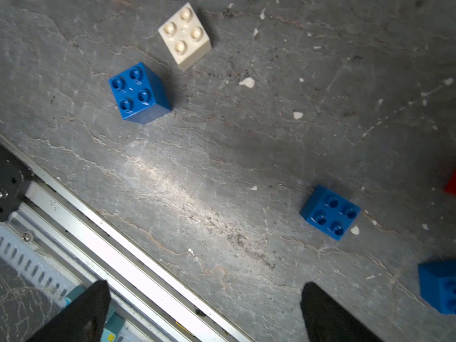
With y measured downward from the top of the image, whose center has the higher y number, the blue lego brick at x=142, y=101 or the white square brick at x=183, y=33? the blue lego brick
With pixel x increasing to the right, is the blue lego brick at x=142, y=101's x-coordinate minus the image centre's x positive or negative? negative
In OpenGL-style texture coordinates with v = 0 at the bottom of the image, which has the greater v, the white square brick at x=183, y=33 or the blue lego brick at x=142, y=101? the white square brick
